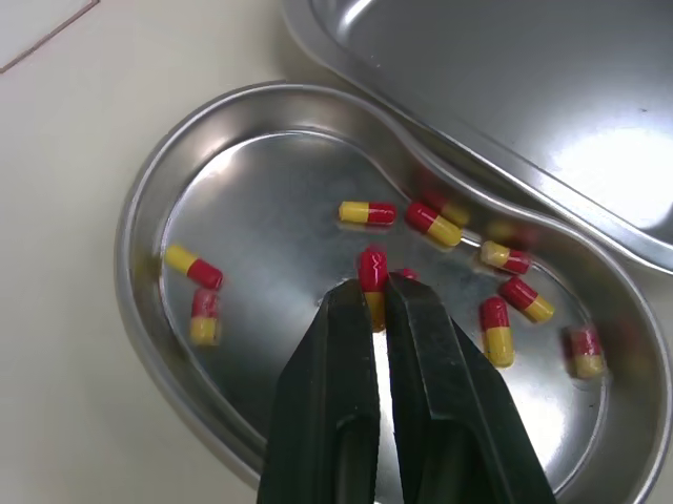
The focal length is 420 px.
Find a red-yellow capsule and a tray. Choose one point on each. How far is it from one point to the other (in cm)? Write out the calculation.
Red-yellow capsule: at (515, 261), depth ~ 14.6 cm
Tray: at (246, 184), depth ~ 15.4 cm
Gap across the image ~ 10.1 cm
Depth gap = 15.4 - 14.6 = 0.8 cm
Total distance = sqrt(gap across the image**2 + depth gap**2) = sqrt(10.1**2 + 0.8**2) = 10.1 cm
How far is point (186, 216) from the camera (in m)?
0.145
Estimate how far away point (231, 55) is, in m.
0.171
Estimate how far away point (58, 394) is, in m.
0.124
